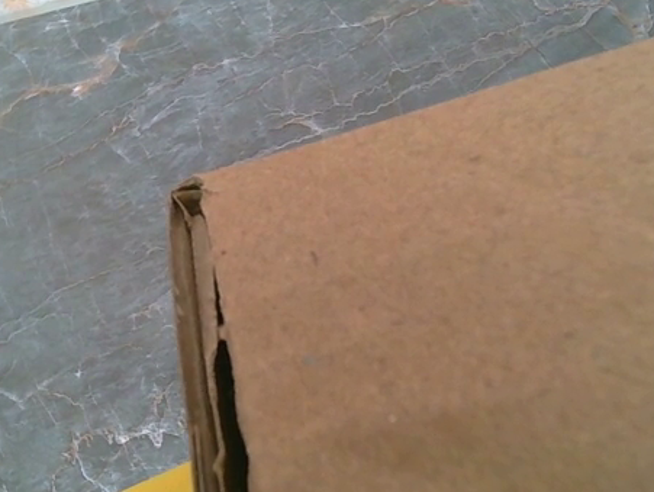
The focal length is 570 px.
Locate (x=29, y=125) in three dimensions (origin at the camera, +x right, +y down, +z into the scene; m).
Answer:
(-0.140, -0.057, 0.259)

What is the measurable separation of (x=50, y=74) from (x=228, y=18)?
3.61 inches

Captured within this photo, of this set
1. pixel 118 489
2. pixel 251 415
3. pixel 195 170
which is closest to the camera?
pixel 251 415

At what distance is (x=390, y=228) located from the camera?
0.065m

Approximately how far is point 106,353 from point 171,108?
11.2 centimetres

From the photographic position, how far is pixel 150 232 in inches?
9.10

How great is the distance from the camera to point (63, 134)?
0.835ft

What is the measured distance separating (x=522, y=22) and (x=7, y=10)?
256 mm

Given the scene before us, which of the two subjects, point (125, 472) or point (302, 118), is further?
point (302, 118)

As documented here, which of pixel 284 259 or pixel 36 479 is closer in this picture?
pixel 284 259

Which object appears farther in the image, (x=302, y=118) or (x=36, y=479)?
(x=302, y=118)

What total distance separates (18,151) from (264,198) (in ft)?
0.763

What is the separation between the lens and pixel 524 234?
0.205 ft

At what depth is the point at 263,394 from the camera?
5.5 cm

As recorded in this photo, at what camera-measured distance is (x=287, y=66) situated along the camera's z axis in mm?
255

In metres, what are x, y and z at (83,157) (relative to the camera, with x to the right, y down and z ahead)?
(-0.110, -0.040, 0.249)

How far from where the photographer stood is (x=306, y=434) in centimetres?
5.3

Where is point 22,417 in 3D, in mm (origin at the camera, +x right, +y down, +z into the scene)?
(-117, 66, 207)

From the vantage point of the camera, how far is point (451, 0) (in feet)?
0.850

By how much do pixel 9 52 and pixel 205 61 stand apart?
10.7cm

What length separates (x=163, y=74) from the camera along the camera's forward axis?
0.261 meters

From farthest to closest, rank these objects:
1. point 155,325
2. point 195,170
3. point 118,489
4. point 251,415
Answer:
1. point 195,170
2. point 155,325
3. point 118,489
4. point 251,415

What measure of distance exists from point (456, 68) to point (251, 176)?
0.196 m
